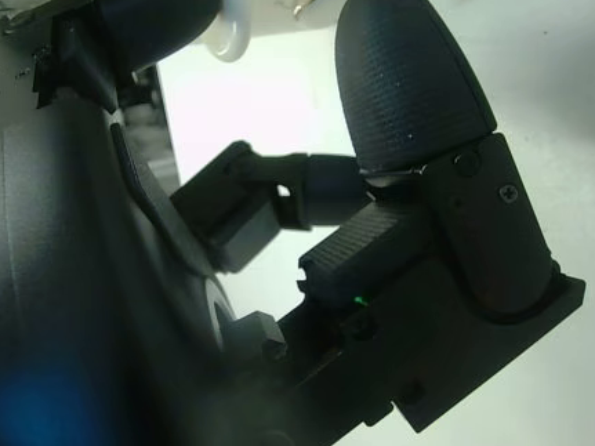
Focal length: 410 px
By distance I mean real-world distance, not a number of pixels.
measured distance the spot at column 519, row 402 to the spot at column 552, row 174: 11 cm
the spot at column 325, row 145 vs the spot at column 519, row 402 nearer: the spot at column 519, row 402
lens-to-spot at column 285, row 17 distance: 17 cm
distance from camera to the spot at column 592, row 251: 16 cm
the spot at column 545, row 15 range from camera: 15 cm
spatial distance the spot at column 529, row 89 to the spot at column 592, row 251: 6 cm
